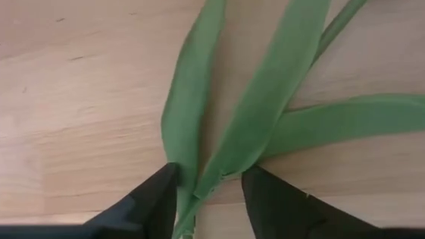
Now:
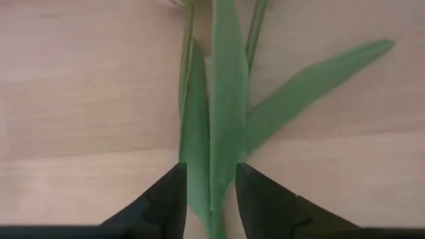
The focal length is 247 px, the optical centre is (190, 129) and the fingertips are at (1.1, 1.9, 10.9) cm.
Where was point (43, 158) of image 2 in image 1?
[78, 212]
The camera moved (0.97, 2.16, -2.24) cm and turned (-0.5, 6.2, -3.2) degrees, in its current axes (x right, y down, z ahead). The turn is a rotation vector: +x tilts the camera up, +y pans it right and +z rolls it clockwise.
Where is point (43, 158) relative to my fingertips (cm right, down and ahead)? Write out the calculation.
Match in image 1: (78, 212)
Lens distortion: small
With the camera's turn undone = (78, 212) rotated by (0.5, -6.2, 3.2) degrees = (40, 207)
Parallax in y = 207 - 158 = 49 px
Pixels from centre = 207 - 129 = 78 px
Depth = (focal length * move down - pixels from centre * move ahead) / parallax = (247 * 2.16 - 78 * (-2.24)) / 49 = (533.52 - (-174.72)) / 49 = 708.24 / 49 = 14.5 cm
Right of the camera = (x - centre x) * depth / focal length = (43 - 190) * 14.5 / 247 = -8.6 cm
Down from the camera = (y - centre y) * depth / focal length = (158 - 129) * 14.5 / 247 = 1.7 cm
Offset = (right, down, depth) - fingertips = (-8.6, 1.7, 14.5) - (1.1, 1.9, 10.9) = (-9.7, -0.2, 3.6) cm
Between the fingers? no
